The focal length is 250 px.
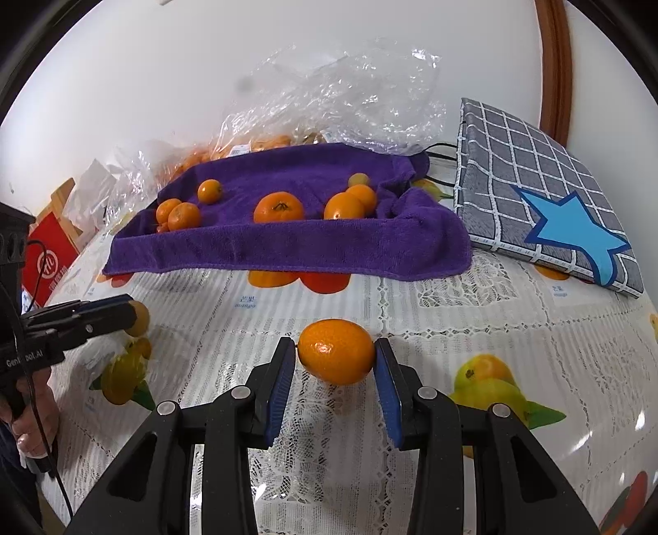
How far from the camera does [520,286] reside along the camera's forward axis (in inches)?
6.06

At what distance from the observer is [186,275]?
0.209m

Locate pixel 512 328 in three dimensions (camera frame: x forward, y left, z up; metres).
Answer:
(0.134, -0.117, -0.031)

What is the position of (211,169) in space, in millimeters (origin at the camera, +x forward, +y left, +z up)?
(344, 196, 178)

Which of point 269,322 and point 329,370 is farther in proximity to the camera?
point 269,322

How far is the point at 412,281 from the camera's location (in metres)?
0.174

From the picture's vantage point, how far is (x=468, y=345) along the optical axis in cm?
13.3

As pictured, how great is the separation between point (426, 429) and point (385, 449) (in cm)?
4.8

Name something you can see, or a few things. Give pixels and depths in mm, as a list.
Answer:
- purple towel (288, 243): 182 mm

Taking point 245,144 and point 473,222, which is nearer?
point 473,222

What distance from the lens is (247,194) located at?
0.296 m

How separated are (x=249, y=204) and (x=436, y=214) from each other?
20.8cm

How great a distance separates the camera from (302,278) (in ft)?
0.622

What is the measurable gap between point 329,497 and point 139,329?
0.171 meters

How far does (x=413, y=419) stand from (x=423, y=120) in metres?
0.339

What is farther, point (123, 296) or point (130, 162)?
point (130, 162)

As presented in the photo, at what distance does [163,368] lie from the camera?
141 mm

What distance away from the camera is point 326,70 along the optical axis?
34.8cm
